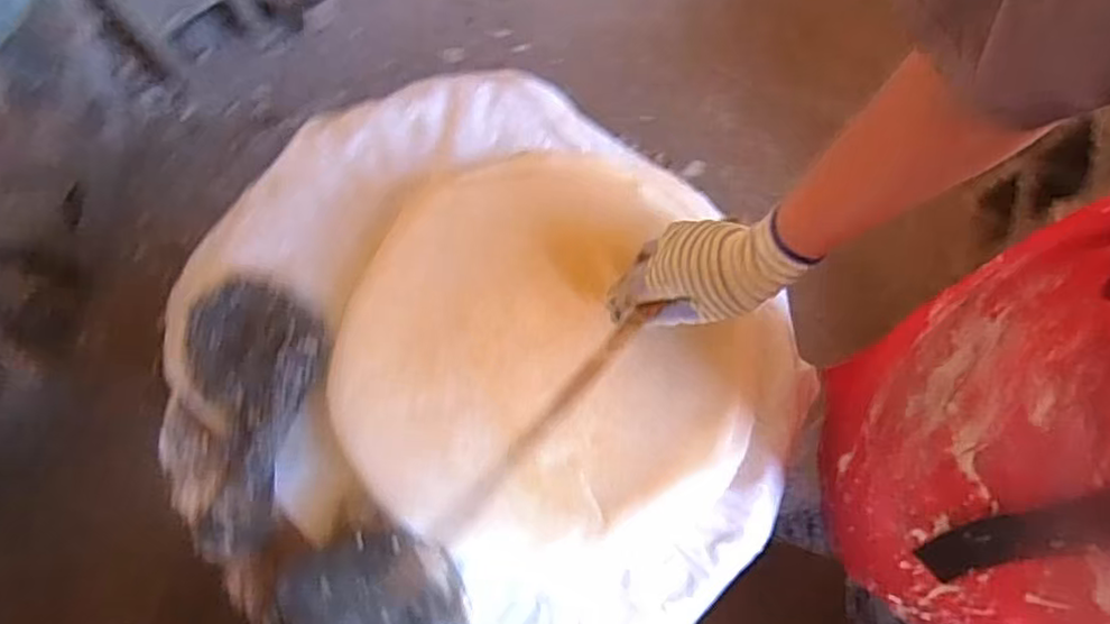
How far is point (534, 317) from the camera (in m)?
0.613
